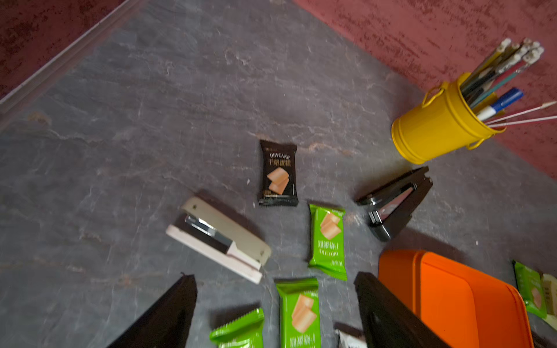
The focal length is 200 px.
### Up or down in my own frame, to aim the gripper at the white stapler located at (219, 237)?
down

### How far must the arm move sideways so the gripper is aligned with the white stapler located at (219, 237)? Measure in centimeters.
5.8 cm to the left

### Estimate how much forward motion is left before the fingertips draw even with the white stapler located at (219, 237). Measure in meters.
0.087 m

